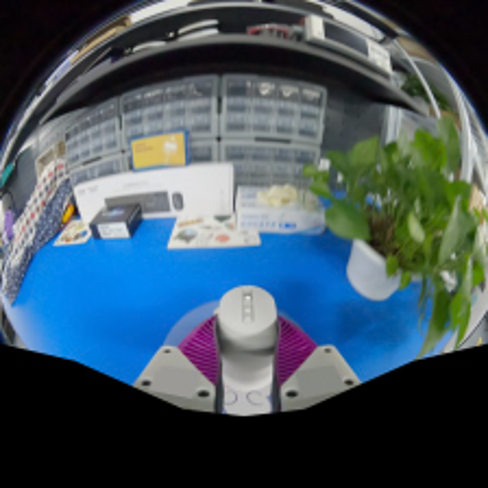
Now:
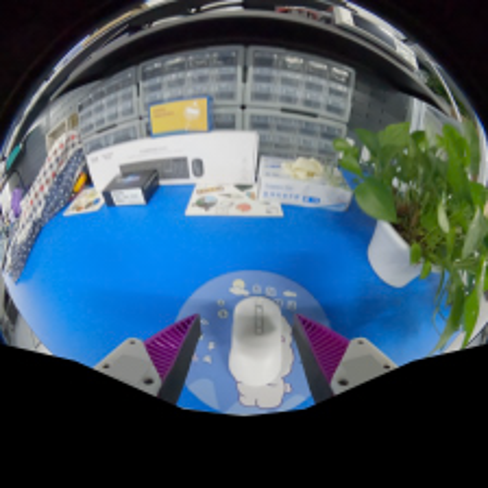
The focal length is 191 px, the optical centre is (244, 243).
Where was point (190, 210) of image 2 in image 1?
[172, 243]
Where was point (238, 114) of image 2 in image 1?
[214, 146]
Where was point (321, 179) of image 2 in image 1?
[296, 205]
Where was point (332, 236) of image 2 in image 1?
[309, 259]
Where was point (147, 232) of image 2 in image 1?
[132, 265]
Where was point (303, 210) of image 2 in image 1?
[280, 236]
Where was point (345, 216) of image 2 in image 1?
[322, 238]
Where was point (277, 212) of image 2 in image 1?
[255, 241]
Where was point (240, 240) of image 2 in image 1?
[220, 270]
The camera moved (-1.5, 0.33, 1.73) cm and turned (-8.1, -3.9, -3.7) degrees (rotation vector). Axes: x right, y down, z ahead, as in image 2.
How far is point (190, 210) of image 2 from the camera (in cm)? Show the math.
In image 1: (172, 243)
Lens distortion: small
With the camera's turn undone = (172, 243) rotated by (8.1, 3.9, 3.7) degrees = (187, 212)
Shift in x = 187 - 190 = -3 px, too small to triangulate
Depth ≈ 40.1 cm
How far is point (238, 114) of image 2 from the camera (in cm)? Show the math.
In image 1: (214, 146)
Lens distortion: too large to triangulate
Depth ≈ 39.4 cm
